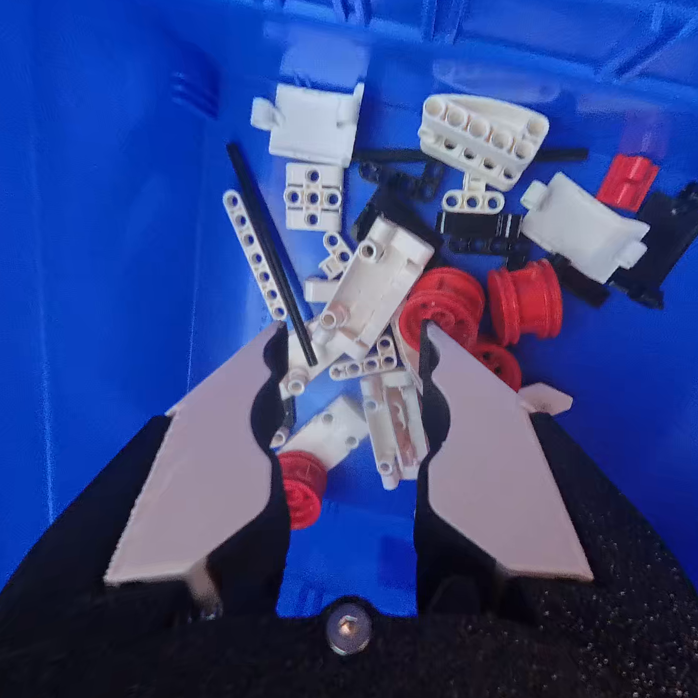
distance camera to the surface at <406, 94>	6 inches
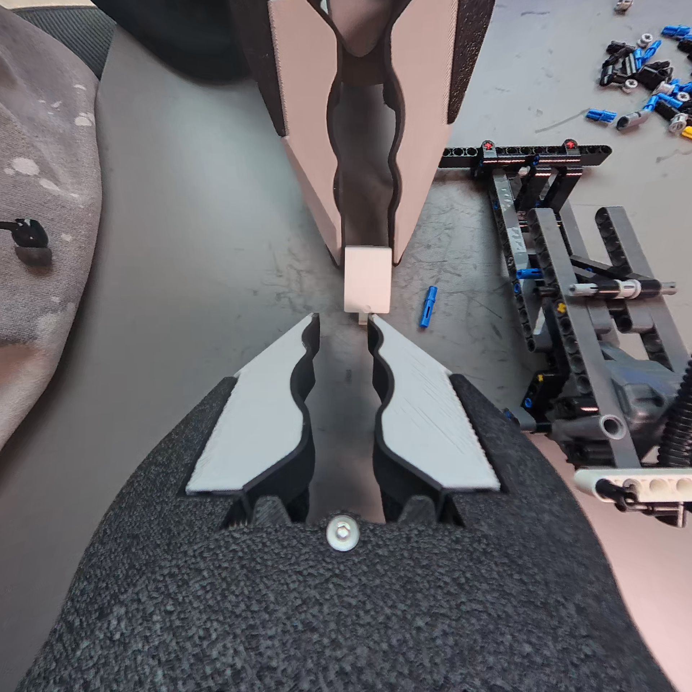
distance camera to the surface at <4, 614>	5 inches
